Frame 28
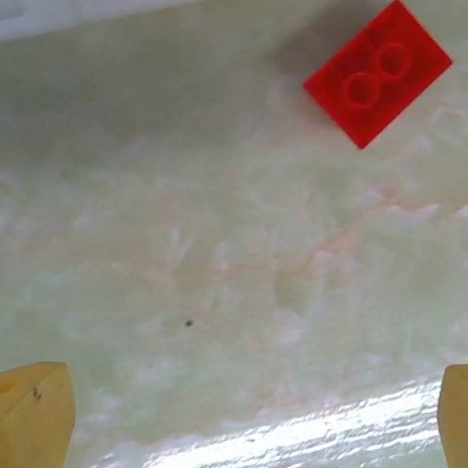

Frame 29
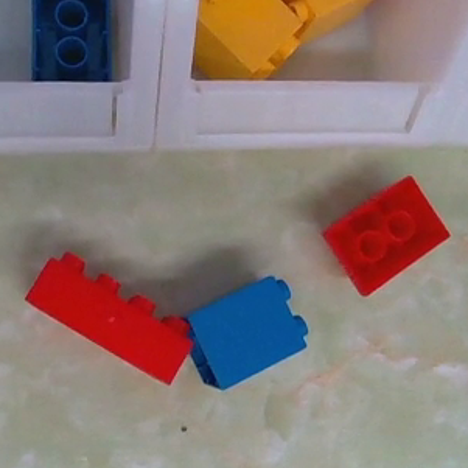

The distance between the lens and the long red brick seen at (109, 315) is 23.1cm.
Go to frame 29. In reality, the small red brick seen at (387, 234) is 3.3cm wide.
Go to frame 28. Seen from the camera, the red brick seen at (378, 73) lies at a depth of 19.3cm.
